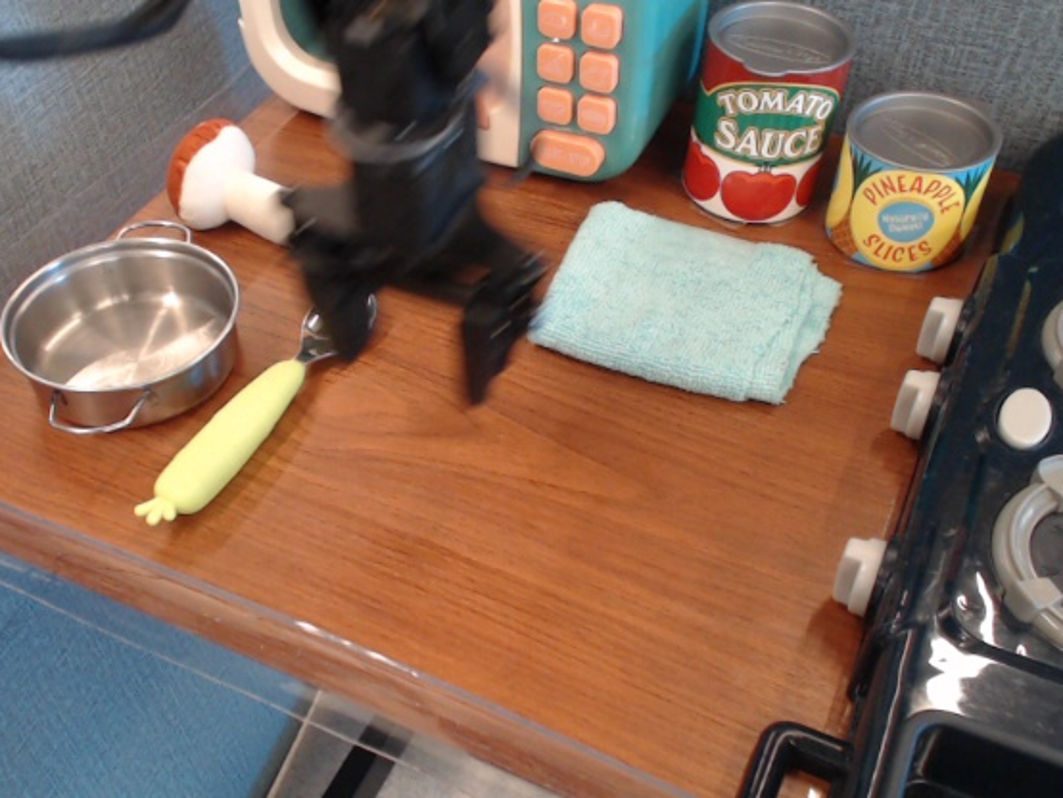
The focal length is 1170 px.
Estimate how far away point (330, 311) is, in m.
0.425
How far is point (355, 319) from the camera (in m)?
0.446
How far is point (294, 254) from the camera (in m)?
0.413
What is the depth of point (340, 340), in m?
0.439
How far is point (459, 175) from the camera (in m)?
0.393
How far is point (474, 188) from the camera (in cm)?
41.0
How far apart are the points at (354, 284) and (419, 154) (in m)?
0.093
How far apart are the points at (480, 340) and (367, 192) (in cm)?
6.4
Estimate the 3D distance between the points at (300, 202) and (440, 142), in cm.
7.3
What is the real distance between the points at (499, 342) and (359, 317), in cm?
7.3
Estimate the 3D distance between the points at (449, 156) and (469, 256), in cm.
3.3
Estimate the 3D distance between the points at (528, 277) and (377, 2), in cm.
9.7
